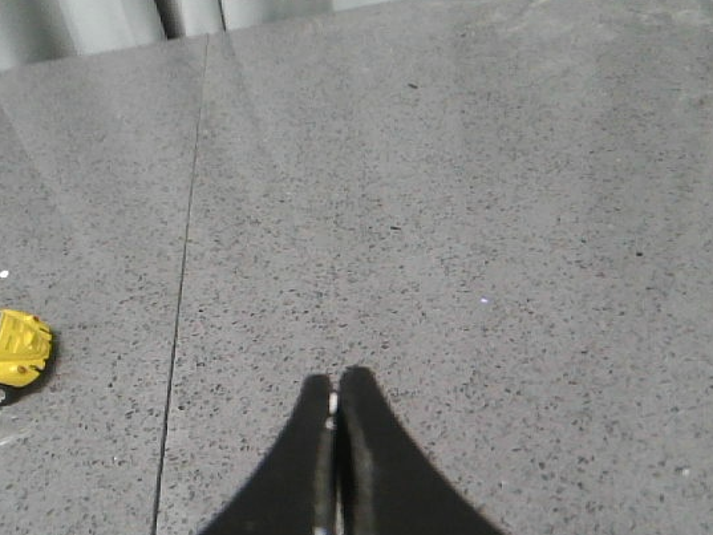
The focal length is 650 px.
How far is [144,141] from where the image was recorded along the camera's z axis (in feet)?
1.593

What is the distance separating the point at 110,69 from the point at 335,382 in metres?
0.451

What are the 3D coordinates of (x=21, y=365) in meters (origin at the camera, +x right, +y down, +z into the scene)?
(-0.157, 0.046, 0.306)

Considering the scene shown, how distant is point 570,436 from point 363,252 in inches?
5.69

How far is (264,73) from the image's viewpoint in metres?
0.547

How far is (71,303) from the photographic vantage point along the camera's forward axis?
0.357 m

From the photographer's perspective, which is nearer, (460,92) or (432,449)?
(432,449)

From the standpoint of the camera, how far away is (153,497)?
0.866 feet

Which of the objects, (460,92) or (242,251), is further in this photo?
(460,92)

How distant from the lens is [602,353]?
0.952ft

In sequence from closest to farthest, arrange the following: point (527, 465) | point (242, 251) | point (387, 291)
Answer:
1. point (527, 465)
2. point (387, 291)
3. point (242, 251)

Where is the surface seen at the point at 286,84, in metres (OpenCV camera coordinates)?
(-0.058, -0.150, 0.530)

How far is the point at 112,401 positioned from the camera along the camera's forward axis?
0.302 metres

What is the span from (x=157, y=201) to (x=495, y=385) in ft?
0.829

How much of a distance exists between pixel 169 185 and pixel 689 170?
319 millimetres

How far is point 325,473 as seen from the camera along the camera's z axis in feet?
0.269

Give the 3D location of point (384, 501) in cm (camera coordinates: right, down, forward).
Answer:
(0.3, 2.6, 7.5)

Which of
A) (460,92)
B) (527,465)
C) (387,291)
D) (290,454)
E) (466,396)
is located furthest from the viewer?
(460,92)

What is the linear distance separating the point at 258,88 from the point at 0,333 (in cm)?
29.9

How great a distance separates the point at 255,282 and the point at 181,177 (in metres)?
0.130

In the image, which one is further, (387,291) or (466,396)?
(387,291)

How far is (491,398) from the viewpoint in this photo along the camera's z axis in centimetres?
28.0

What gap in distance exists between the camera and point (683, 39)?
49.9 cm
